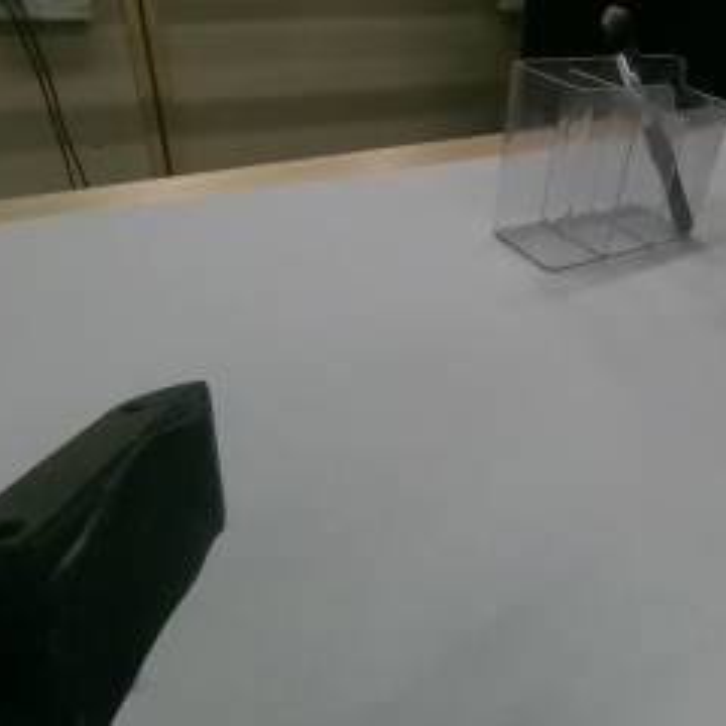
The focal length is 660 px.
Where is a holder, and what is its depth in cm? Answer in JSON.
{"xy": [612, 143], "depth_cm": 34.0}
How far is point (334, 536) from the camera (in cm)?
21.0
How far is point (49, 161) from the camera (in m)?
1.25
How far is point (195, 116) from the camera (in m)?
1.38
